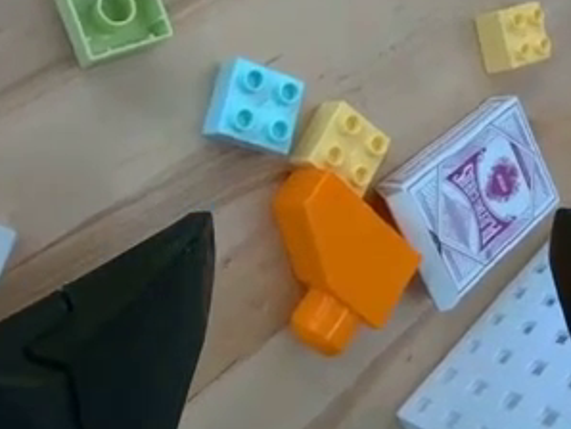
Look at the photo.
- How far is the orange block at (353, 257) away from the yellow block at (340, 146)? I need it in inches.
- ~1.8 in
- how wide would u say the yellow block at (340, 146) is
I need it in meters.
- ~0.037 m
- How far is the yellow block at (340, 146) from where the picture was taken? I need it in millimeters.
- ~263 mm
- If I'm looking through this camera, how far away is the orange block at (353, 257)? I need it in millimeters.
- ~254 mm
